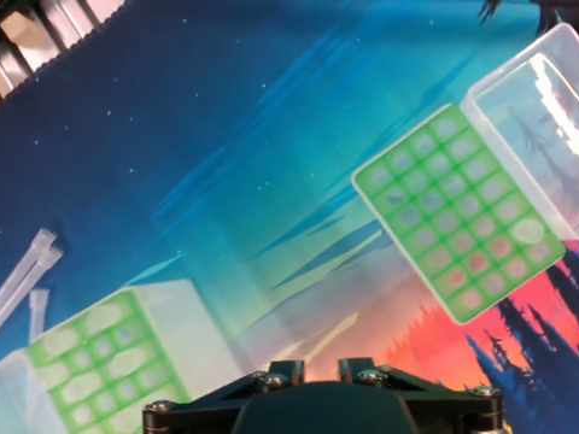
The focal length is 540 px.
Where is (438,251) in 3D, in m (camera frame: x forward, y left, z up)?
(0.353, -0.098, -0.023)

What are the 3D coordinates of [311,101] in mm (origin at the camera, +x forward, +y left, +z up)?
(503, -21, 106)

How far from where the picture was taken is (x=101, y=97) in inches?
20.90

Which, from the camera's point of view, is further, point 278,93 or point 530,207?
point 278,93

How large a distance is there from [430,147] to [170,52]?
0.284 m

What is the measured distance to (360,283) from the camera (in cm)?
49.2

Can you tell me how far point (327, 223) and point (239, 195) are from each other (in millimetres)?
86

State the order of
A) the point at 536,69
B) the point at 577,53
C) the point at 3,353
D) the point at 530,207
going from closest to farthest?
the point at 530,207 < the point at 577,53 < the point at 536,69 < the point at 3,353

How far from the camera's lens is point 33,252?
0.534 m

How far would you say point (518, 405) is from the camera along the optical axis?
0.471 metres

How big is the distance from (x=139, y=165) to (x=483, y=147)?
0.319 metres

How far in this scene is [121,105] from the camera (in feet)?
1.732

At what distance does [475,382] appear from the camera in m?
0.476

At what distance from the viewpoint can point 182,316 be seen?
46.3 cm

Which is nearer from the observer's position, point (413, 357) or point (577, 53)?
point (577, 53)

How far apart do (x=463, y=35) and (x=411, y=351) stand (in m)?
0.287

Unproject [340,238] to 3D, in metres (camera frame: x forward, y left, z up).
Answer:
(0.496, -0.047, -0.019)

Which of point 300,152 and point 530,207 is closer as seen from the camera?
point 530,207

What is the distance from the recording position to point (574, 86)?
1.279 feet

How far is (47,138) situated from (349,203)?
0.293 meters

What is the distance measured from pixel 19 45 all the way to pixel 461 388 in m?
0.523

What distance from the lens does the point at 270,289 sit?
1.653 feet

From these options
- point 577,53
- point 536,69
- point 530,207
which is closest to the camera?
point 530,207
